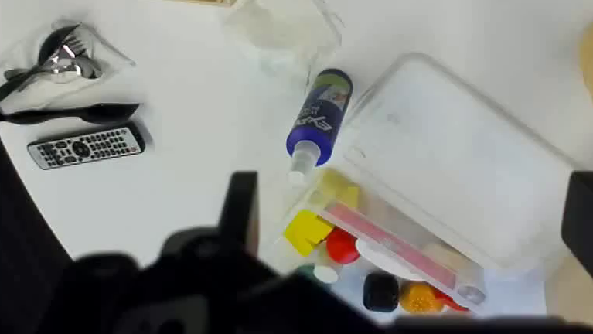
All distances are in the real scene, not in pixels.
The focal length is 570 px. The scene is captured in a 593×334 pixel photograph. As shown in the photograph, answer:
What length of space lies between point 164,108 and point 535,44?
0.50 metres

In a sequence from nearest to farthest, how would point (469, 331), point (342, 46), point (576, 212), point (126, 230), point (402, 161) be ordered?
point (469, 331)
point (576, 212)
point (342, 46)
point (402, 161)
point (126, 230)

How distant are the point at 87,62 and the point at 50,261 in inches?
78.26

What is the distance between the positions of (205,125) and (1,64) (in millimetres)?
323

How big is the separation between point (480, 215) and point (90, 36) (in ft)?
1.95

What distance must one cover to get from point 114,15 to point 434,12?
1.359 feet

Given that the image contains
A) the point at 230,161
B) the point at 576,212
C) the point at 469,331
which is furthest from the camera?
the point at 230,161

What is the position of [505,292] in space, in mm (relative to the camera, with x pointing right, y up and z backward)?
(317, -190, -873)

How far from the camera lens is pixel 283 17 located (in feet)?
2.18

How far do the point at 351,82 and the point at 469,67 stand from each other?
0.475ft

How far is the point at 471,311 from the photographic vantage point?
858 mm

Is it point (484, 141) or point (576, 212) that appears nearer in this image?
point (576, 212)

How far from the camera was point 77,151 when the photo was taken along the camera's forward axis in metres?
0.89

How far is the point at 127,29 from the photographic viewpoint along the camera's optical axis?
0.75 m

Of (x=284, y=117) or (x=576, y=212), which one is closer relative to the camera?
(x=576, y=212)

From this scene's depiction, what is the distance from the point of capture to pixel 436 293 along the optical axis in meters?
0.85

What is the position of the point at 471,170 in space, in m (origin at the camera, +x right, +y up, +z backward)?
(0.232, -0.004, -0.753)

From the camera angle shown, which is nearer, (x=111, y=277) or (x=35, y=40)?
(x=111, y=277)

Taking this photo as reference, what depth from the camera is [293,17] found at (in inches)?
26.15

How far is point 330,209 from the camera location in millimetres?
778

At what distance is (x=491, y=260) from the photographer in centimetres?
84.0

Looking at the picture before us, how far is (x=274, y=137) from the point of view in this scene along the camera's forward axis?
80.1cm

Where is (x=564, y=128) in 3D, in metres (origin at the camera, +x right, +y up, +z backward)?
(0.324, 0.047, -0.683)
